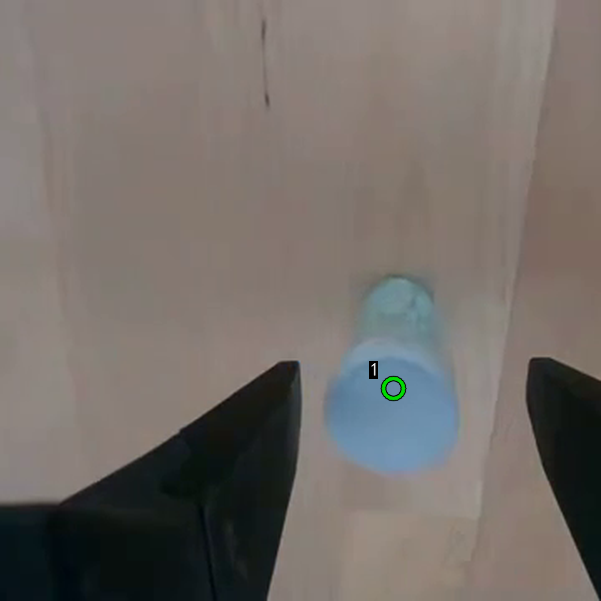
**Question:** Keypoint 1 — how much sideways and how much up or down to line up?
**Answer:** In the plane normal to the approach direction, the tool must move to align with keypoint 1 by 0.5 centimeters to the left and 0.3 centimeters up.

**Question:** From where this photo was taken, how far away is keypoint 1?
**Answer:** The picture puts keypoint 1 at a depth of 10.3 centimeters.

